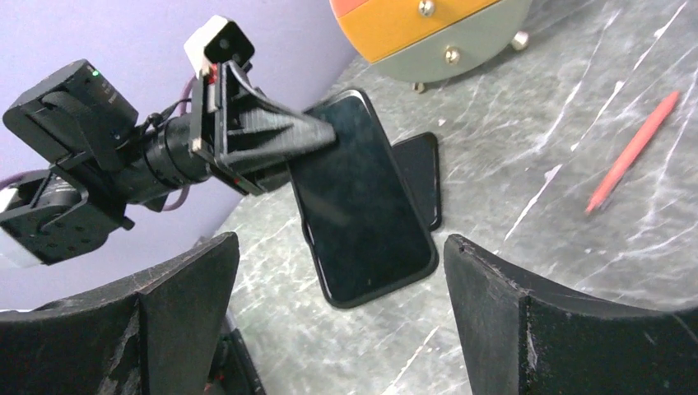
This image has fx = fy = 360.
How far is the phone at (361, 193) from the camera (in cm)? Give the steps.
True size ≈ 7.2 cm
Endpoints: (301, 219), (401, 177)
Size in the image = √((401 - 301)² + (219 - 177)²) = 108 px
Depth = focal length · true size / size in the image = 360 · 7.2 / 108 = 24.0 cm
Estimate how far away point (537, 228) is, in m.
0.358
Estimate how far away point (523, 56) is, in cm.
47.9
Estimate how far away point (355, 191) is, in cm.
23.6
